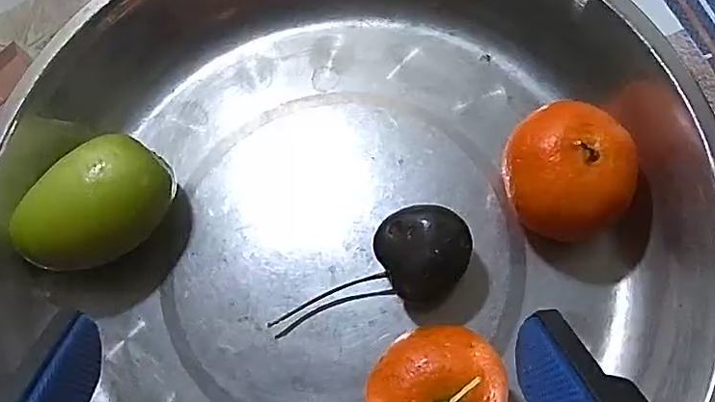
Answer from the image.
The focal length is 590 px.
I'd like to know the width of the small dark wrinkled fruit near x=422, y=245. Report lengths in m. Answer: The small dark wrinkled fruit near x=422, y=245: about 0.026 metres.
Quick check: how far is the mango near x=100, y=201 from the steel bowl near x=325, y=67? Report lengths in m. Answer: Around 0.090 metres, point to point.
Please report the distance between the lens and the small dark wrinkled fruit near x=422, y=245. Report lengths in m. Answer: It's roughly 0.156 metres from the lens.
